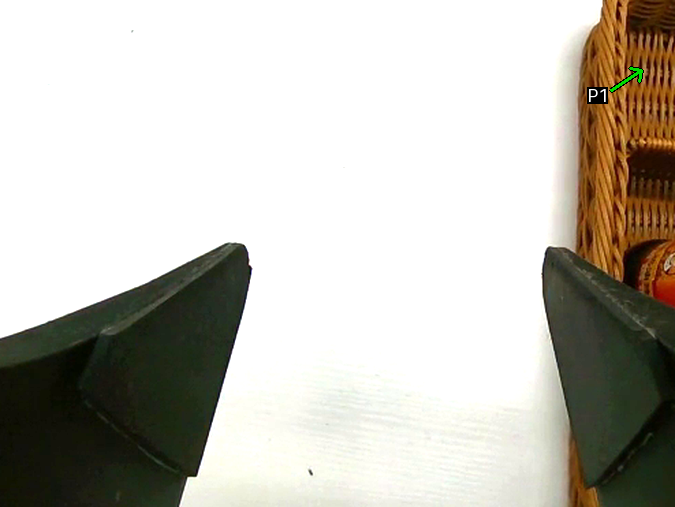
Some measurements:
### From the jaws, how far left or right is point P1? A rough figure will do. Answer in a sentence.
The side offset from the fingertips to point P1 works out to 17 centimeters to the right.

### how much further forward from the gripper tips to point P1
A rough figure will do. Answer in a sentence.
The remaining forward travel before the fingers are even with point P1 is 23 centimeters.

